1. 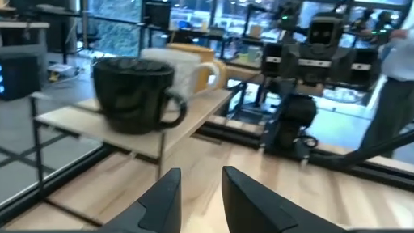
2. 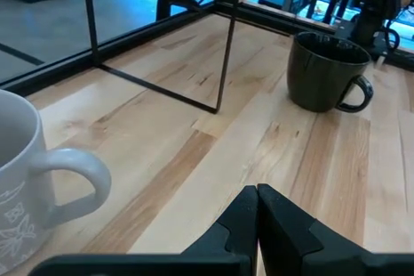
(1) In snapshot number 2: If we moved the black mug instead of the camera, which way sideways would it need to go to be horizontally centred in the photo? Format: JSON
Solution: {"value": "left"}
